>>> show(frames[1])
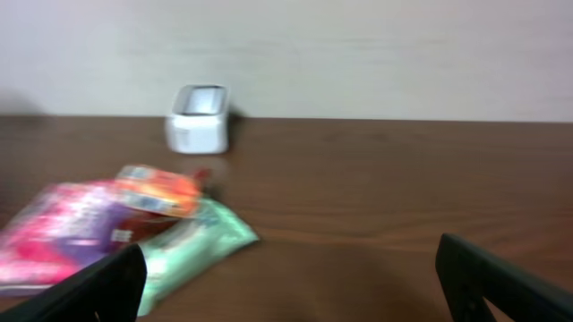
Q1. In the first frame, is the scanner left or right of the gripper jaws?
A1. Left

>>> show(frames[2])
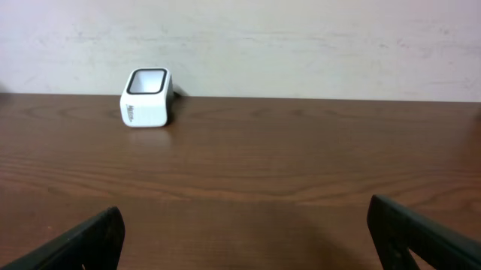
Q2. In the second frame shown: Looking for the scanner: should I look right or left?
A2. Left

